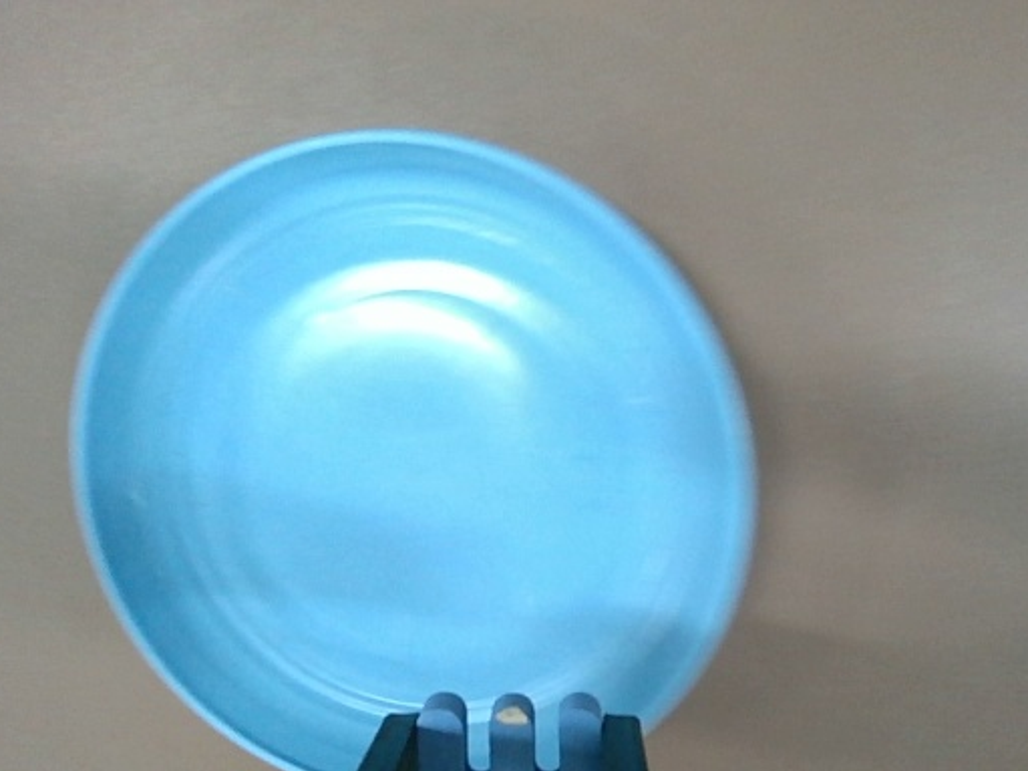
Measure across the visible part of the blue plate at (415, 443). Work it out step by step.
Real size ≈ 19.7 cm
Edge pixels: (79, 510), (734, 382)
Apparent size = √((734 − 79)² + (510 − 382)²) = 667 px
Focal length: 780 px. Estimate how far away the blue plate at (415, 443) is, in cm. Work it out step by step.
Depth = focal length × real size ÷ apparent size = 780 × 19.7 ÷ 667 = 23.0 cm
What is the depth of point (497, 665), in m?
0.25
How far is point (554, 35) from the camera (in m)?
0.21
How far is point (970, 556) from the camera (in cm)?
23.8
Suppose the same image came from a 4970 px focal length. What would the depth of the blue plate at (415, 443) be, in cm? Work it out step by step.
Depth = focal length × real size ÷ apparent size = 4970 × 19.7 ÷ 667 = 146.8 cm
